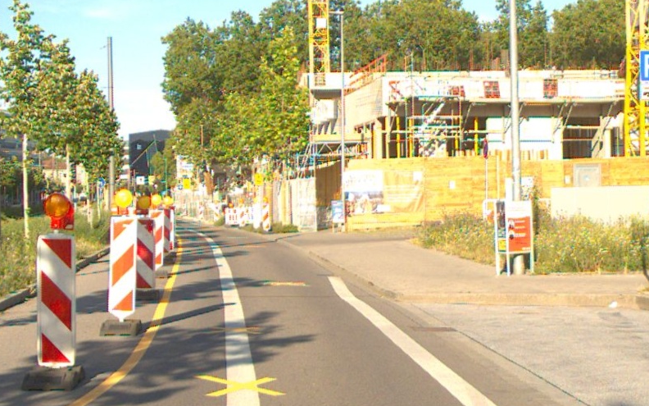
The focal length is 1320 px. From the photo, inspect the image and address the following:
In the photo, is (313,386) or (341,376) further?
(341,376)

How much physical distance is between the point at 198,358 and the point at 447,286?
843 centimetres

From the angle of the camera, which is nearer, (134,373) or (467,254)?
(134,373)

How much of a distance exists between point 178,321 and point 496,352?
4.66 m

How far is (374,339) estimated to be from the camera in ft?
47.5

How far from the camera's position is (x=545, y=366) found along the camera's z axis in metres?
12.1

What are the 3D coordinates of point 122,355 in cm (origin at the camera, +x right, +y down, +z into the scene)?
(-195, 140, 1285)

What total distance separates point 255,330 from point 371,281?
8420 millimetres

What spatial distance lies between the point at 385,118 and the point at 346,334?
56.6m

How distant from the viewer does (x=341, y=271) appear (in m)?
28.1

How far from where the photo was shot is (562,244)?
25294 mm

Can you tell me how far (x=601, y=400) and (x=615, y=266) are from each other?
1264cm

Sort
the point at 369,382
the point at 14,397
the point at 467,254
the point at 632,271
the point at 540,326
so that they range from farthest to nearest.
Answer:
1. the point at 467,254
2. the point at 632,271
3. the point at 540,326
4. the point at 369,382
5. the point at 14,397

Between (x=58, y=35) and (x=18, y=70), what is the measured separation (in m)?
1.47

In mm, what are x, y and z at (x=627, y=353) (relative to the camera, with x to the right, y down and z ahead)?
(2923, 1383, 12663)

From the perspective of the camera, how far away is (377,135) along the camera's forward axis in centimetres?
7304

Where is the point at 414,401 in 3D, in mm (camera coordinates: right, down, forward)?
(683, 1442, 10087)

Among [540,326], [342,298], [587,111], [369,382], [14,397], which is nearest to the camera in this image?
[14,397]

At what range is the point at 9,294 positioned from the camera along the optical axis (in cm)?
1936

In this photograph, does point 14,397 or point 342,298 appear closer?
point 14,397

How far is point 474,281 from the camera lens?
69.6 ft

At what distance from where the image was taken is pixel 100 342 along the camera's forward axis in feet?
46.1

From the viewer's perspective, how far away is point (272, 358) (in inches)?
501
